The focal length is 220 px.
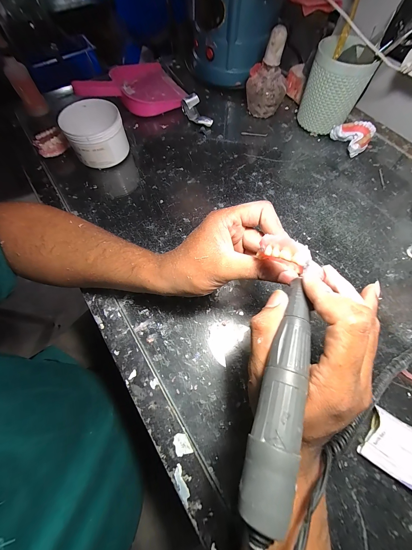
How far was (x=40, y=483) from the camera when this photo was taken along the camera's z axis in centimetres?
19.4

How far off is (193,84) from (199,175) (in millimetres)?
317

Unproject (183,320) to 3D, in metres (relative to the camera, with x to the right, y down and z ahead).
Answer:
(-0.028, 0.057, 0.279)

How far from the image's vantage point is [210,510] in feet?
0.681

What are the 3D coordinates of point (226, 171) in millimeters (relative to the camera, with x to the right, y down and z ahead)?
(36, -179, 387)

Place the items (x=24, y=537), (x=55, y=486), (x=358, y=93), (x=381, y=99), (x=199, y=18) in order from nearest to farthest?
(x=24, y=537) → (x=55, y=486) → (x=358, y=93) → (x=199, y=18) → (x=381, y=99)

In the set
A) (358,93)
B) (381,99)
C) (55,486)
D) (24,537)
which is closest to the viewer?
(24,537)

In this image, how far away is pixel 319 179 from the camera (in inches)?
14.99

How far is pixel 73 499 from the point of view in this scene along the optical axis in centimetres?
20.9

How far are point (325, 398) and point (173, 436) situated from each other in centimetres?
17.3

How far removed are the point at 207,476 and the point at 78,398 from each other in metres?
0.194

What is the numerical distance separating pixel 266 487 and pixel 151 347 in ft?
0.604

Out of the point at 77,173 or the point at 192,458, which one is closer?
the point at 192,458

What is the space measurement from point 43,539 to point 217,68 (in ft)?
2.296

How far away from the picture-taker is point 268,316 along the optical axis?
0.523 feet

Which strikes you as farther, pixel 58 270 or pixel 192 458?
pixel 58 270

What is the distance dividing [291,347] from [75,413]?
0.924 ft

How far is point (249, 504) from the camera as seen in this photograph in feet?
0.360

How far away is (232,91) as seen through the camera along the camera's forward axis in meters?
0.488

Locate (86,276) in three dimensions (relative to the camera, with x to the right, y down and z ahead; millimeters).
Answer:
(-133, 1, 247)

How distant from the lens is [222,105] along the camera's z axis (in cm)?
46.9

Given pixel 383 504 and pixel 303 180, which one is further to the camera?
pixel 303 180

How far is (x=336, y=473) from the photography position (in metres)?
0.220
